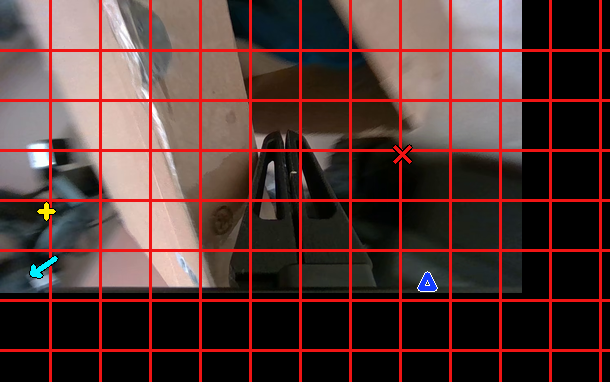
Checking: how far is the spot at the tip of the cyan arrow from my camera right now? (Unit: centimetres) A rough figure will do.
39
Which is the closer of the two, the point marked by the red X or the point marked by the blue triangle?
point marked by the blue triangle
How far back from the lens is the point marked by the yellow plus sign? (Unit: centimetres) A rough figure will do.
36
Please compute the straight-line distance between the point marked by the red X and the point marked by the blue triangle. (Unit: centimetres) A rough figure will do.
20
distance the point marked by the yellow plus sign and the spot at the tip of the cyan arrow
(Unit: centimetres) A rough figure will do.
11
